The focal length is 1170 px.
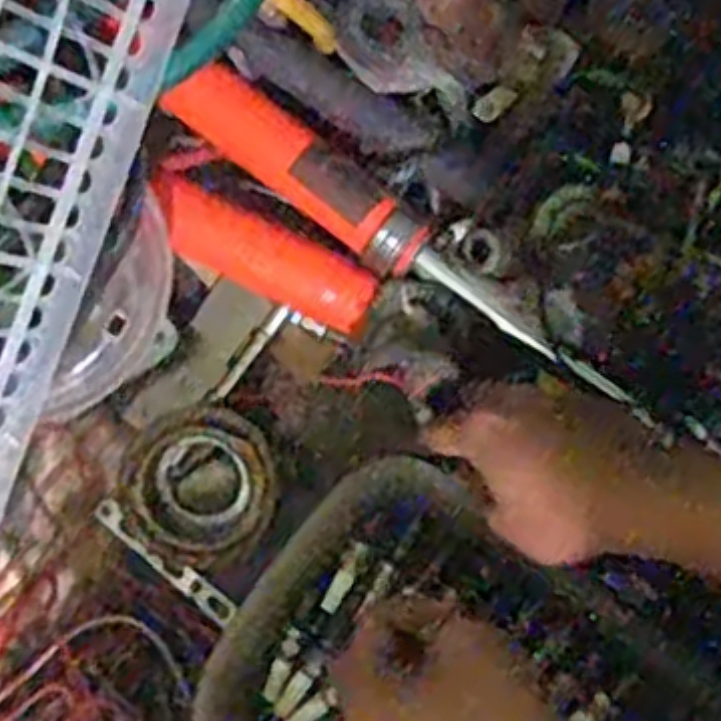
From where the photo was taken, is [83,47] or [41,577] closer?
[83,47]

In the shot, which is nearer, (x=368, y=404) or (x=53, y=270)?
(x=53, y=270)

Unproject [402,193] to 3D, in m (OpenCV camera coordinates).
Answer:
(0.022, -0.087, 0.607)

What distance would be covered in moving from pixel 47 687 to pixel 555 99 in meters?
0.39

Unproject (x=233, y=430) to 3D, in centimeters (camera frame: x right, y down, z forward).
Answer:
(-6.8, 3.8, 63.0)

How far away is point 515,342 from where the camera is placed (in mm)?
605

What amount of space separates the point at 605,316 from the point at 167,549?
0.854ft

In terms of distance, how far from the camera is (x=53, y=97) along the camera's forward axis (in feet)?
1.48

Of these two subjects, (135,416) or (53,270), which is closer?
(53,270)

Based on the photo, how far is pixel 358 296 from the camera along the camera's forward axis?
61.3 centimetres

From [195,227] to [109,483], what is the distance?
0.476 ft

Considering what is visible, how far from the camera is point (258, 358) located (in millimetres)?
629

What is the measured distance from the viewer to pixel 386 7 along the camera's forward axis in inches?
22.89

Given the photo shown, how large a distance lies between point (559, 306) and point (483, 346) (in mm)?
45

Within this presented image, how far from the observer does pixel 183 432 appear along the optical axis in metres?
0.63

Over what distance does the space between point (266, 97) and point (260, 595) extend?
258mm

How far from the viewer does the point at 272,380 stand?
628mm

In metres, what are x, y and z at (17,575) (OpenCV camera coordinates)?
(-0.182, 0.114, 0.626)

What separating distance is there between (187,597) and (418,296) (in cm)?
20.3

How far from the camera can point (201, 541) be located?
623mm

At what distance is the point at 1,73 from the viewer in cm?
42.5
